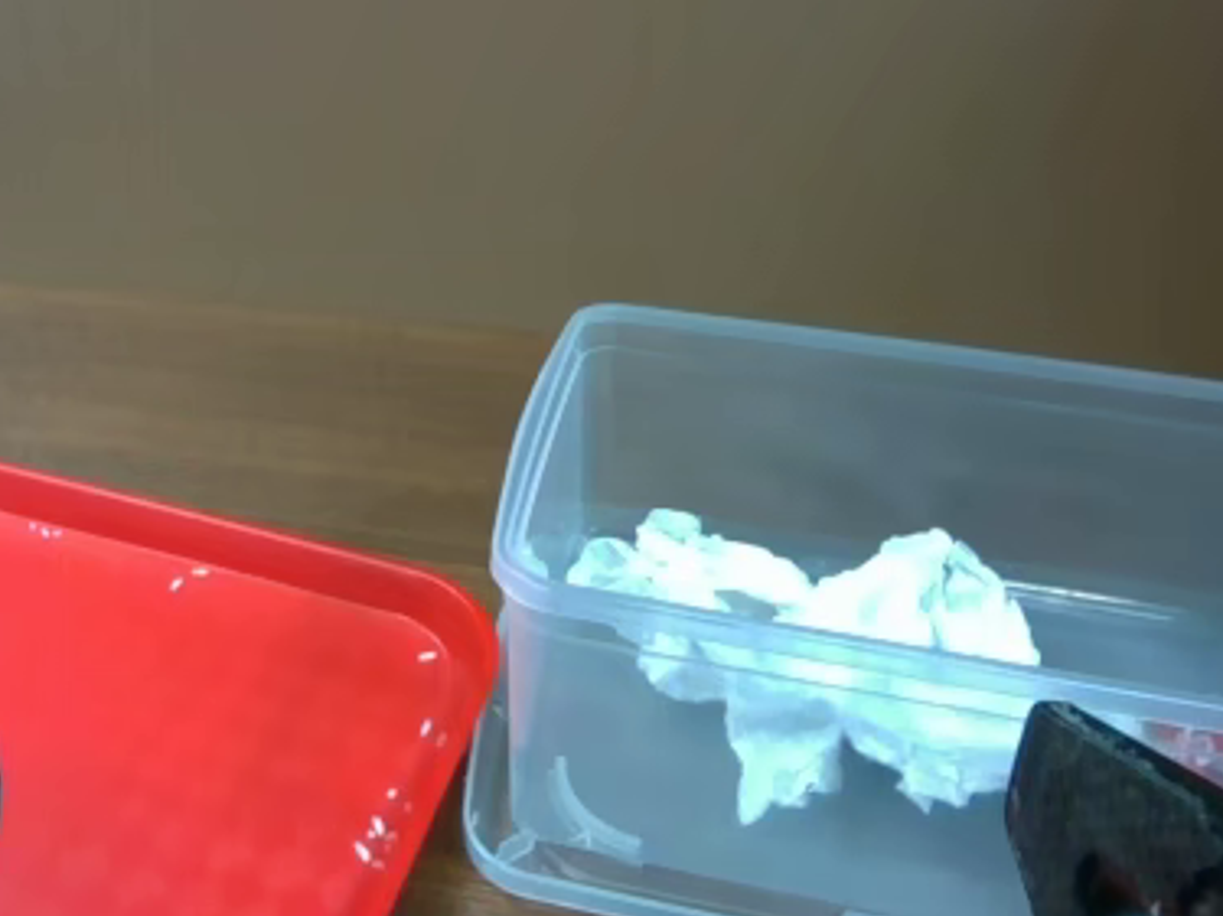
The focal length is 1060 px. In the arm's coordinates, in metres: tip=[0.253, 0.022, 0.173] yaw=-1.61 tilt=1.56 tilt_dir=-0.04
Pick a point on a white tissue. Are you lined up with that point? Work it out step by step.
White tissue: pixel (921, 598)
Spot straight below the gripper: below the picture
Error right in the picture ≈ 0.149 m
Error up in the picture ≈ 0.217 m
Picture right, in the arm's axes = (cos(yaw), sin(yaw)) = (cos(-1.61), sin(-1.61)) = (-0.039, -0.999)
Picture up, in the arm's axes = (-sin(yaw), cos(yaw)) = (0.999, -0.039)
Move = error right × picture right + error up × picture up = 0.149 × (-0.039, -0.999) + 0.217 × (0.999, -0.039) = (0.211, -0.157) m
Target = tip + move = (0.253, 0.022) + (0.211, -0.157) = (0.464, -0.135) m
Length of the move = √(0.211² + (-0.157)²) = 0.263 m
Lined up (within 0.02 m)? 0.263 ≥ 0.02, so no
